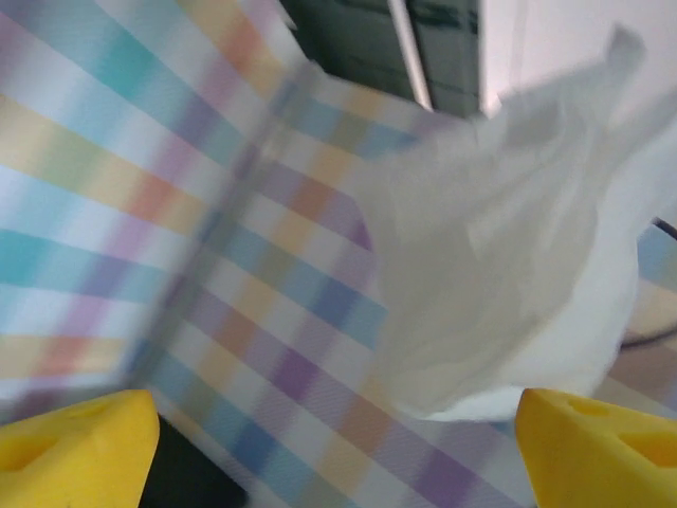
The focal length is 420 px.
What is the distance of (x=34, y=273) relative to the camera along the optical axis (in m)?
0.68

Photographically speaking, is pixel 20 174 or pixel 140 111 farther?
pixel 140 111

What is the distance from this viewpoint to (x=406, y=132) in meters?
0.91

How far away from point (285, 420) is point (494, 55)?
2.10 meters

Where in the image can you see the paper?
(497, 265)

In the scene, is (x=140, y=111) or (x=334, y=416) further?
(x=334, y=416)

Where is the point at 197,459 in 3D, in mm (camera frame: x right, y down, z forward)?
(-269, 406, 819)

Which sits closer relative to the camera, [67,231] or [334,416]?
[67,231]

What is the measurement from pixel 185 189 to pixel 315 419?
0.55 meters

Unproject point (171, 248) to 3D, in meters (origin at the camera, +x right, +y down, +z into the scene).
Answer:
(-0.354, -0.016, 0.913)

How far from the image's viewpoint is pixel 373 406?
0.81m

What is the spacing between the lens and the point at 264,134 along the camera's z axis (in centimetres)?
99.4

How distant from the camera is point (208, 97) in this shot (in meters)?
0.81

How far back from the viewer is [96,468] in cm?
7.2

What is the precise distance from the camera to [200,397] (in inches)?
37.03

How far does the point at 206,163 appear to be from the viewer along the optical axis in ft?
2.89

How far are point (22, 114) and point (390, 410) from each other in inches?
30.20

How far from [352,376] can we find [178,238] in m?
0.48
